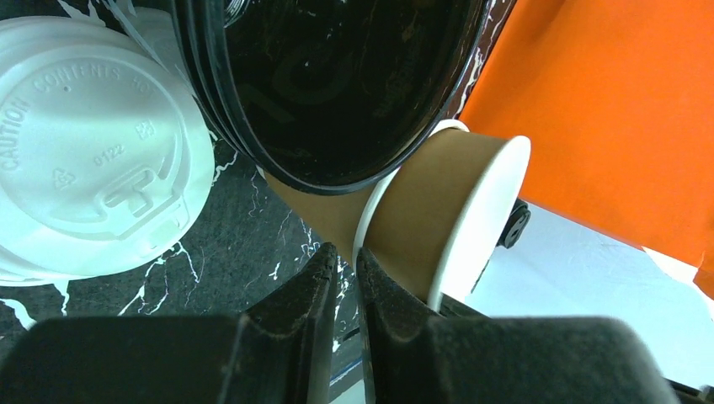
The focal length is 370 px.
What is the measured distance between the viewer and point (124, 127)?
12.7 cm

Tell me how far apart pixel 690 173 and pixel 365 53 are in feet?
0.960

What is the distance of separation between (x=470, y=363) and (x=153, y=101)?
140 millimetres

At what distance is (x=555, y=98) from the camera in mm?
322

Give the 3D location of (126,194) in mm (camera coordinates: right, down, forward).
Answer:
(-82, -4, 132)

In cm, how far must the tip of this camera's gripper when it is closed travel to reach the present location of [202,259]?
10.5

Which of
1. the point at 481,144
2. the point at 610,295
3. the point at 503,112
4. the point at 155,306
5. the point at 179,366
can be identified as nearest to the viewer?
the point at 179,366

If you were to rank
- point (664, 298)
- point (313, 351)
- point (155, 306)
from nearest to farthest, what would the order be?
point (313, 351), point (155, 306), point (664, 298)

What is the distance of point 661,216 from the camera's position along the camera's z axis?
28.0 cm

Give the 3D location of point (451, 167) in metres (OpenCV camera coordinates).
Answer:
(0.036, -0.013, 0.130)

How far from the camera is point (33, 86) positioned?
10.2 cm

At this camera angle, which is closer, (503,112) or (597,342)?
(597,342)

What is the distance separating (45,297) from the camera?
15.5 centimetres

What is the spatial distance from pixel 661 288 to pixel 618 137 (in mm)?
511

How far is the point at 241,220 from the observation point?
219mm

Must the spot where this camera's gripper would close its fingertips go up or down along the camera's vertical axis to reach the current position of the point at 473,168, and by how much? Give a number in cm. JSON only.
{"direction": "up", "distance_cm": 3.1}

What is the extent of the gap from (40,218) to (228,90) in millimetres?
91

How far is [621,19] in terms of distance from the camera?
0.981 feet

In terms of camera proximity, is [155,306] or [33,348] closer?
[33,348]

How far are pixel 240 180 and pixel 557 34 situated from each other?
311 mm

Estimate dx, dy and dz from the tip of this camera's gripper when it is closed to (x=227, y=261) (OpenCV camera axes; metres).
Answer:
(-0.074, 0.017, 0.077)

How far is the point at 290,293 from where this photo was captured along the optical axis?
9.0 centimetres

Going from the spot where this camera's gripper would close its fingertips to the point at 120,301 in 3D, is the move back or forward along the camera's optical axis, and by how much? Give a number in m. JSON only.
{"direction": "forward", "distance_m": 0.034}

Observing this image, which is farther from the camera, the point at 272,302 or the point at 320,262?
the point at 320,262

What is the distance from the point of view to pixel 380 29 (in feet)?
0.402

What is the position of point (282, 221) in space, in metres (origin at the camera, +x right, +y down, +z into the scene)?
(-0.046, 0.011, 0.248)

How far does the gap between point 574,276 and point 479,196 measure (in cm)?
73.0
